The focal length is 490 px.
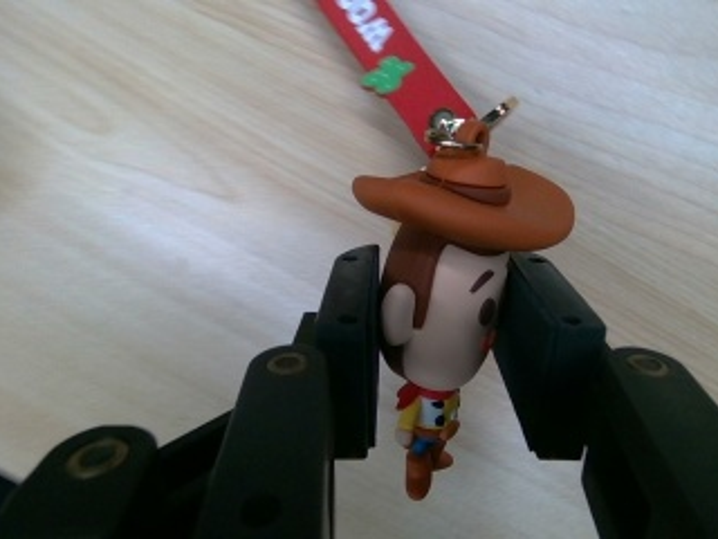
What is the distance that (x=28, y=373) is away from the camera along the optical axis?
0.19 m

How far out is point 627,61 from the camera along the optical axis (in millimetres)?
142

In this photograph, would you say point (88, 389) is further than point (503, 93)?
Yes

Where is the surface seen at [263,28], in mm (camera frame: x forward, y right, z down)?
(158, -30, -77)

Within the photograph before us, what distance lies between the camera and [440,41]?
150 millimetres

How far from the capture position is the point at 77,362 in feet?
0.60

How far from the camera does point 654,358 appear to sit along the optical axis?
0.228 ft

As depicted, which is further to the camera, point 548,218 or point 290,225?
point 290,225

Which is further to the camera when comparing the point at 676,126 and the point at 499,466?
the point at 499,466

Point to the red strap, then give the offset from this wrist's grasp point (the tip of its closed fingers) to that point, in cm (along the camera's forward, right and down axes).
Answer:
[391, 64], offset (1.8, -0.9, -6.1)

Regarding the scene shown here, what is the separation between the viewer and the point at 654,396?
2.40 inches

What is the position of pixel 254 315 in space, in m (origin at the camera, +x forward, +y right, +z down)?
(0.171, -0.035, 0.016)

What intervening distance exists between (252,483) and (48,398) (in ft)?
0.56

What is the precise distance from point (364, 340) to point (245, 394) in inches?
0.77

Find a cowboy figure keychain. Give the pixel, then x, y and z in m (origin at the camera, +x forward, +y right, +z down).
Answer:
(445, 302), at (0.085, 0.015, 0.006)

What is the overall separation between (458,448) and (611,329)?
0.07 m

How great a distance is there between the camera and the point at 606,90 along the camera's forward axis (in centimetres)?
14.4

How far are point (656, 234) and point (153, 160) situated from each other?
16.6cm

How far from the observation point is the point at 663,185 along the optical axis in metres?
0.14
